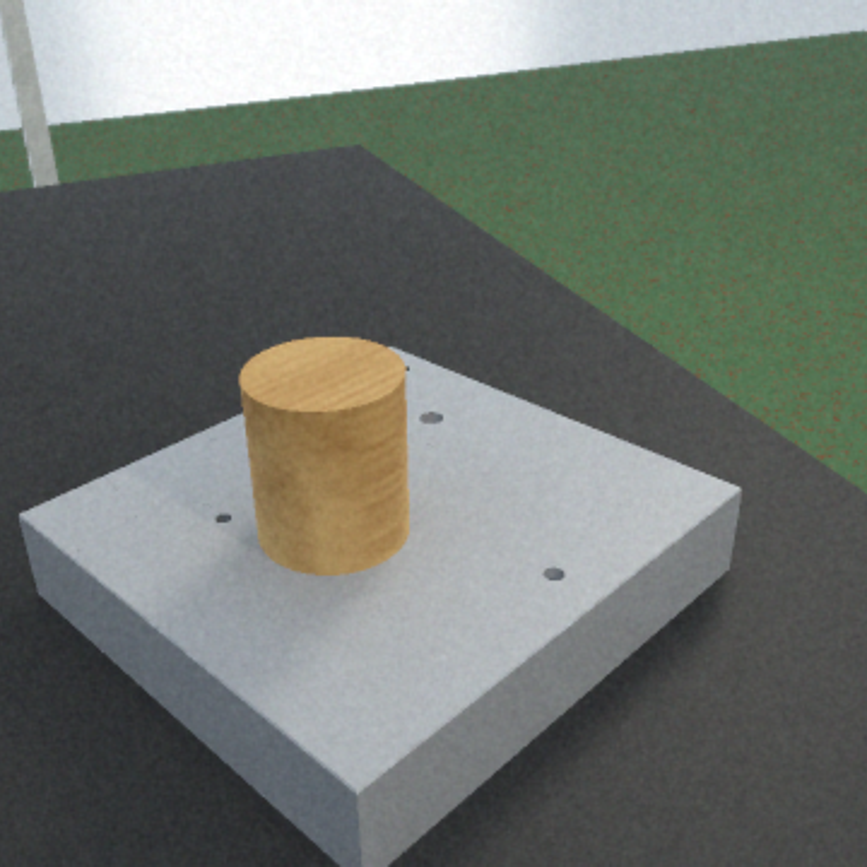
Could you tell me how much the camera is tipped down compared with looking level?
30°.

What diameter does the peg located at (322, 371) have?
44 mm.

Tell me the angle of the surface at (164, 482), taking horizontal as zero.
0°.

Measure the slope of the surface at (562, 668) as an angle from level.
90°.

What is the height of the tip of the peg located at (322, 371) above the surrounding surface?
51 mm.

